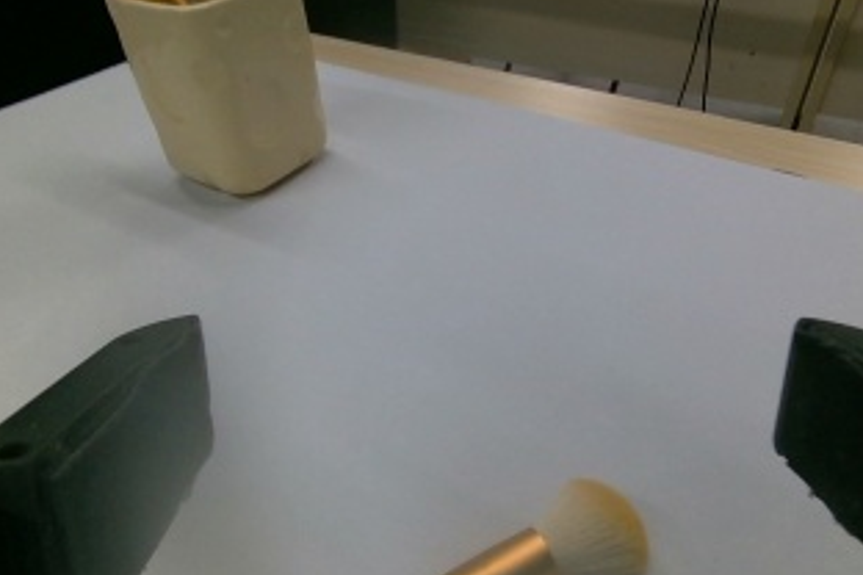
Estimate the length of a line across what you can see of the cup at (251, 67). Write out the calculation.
Actual size ~ 9.9 cm
Edges: (144, 107), (310, 46)
Size in pixels = sqrt((310 - 144)**2 + (107 - 46)**2) = 177 px
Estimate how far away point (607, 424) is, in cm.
21.7
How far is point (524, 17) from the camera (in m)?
1.490
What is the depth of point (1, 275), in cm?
31.2
